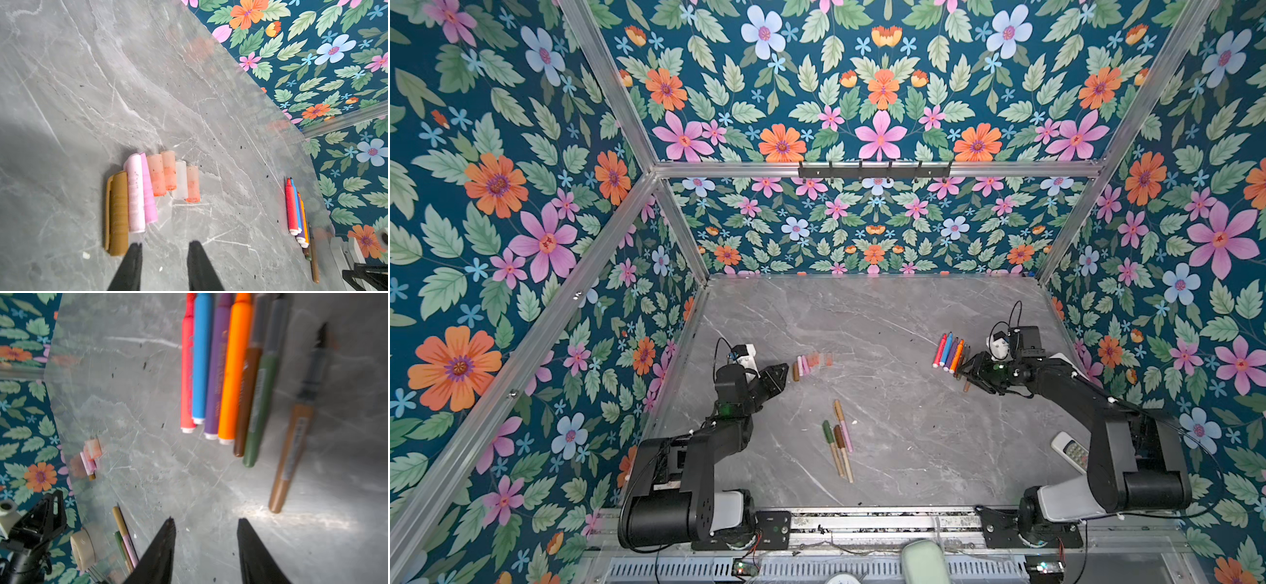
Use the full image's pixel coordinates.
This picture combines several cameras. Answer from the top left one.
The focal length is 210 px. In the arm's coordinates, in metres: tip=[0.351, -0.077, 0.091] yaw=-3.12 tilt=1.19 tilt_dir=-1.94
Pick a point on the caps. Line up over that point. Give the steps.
Caps: pixel (154, 184)
Going straight down, the gripper lands at: (84, 264)
Error right in the picture ~ 0.048 m
Error up in the picture ~ 0.060 m
Picture right, in the arm's axes = (cos(yaw), sin(yaw)) = (cos(-3.12), sin(-3.12)) = (-1.000, -0.022)
Picture up, in the arm's axes = (-sin(yaw), cos(yaw)) = (0.022, -1.000)
Move = error right * picture right + error up * picture up = 0.048 * (-1.000, -0.022) + 0.060 * (0.022, -1.000) = (-0.047, -0.061) m
Target = tip + move = (0.351, -0.077) + (-0.047, -0.061) = (0.304, -0.138) m
Length of the move = sqrt((-0.047)**2 + (-0.061)**2) = 0.077 m
Lined up before moving (within 0.02 m)? 0.077 >= 0.02, so no
